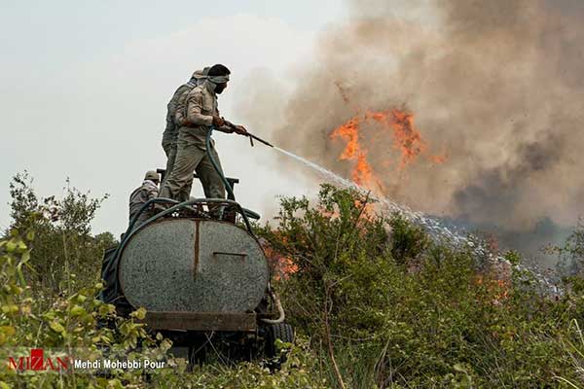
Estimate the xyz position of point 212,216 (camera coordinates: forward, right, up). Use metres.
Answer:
(15.90, -0.82, -0.23)

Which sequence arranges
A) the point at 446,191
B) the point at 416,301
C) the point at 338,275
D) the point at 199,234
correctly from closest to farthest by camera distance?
the point at 199,234 → the point at 416,301 → the point at 338,275 → the point at 446,191

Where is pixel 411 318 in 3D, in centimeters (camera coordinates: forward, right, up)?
(1708, 133, -138)

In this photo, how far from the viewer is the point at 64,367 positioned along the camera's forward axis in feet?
26.5

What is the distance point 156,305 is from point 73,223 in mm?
24902

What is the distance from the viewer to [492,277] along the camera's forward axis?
62.5ft

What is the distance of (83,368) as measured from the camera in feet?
27.5

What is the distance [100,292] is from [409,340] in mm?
3216

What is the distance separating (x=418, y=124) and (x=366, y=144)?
13834 mm

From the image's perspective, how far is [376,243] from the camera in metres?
27.5

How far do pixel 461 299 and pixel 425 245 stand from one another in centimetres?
1578

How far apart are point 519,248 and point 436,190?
5096 millimetres

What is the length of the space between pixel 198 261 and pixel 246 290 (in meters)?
0.69

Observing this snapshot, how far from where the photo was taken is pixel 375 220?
32062mm

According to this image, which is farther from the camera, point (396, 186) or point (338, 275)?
point (396, 186)

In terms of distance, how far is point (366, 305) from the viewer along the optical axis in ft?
67.1

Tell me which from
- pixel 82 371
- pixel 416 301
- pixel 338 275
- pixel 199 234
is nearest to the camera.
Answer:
pixel 82 371

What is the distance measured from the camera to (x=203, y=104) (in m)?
18.1

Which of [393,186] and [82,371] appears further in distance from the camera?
[393,186]

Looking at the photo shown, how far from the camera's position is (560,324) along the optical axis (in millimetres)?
15609

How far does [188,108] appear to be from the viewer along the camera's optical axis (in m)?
17.9

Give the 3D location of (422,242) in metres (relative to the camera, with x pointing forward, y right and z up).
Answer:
(33.34, 2.85, -1.05)
